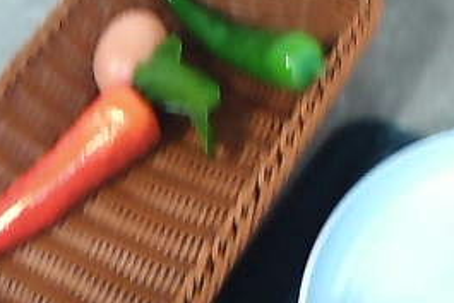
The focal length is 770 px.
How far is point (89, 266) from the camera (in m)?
0.44
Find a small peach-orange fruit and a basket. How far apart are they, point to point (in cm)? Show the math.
Small peach-orange fruit: at (129, 43), depth ≈ 45.9 cm
Basket: at (84, 281), depth ≈ 43.5 cm
Gap in the image plane ≈ 14.0 cm
Depth gap = 45.9 - 43.5 = 2.4 cm
Straight-line distance = √(gap in the image plane² + depth gap²) = √(14.0² + 2.4²) = 14.2 cm
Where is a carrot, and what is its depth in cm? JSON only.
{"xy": [59, 178], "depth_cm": 43.6}
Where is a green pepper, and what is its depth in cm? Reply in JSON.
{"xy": [249, 47], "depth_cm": 44.3}
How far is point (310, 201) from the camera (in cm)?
44.0
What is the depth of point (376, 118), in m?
0.46
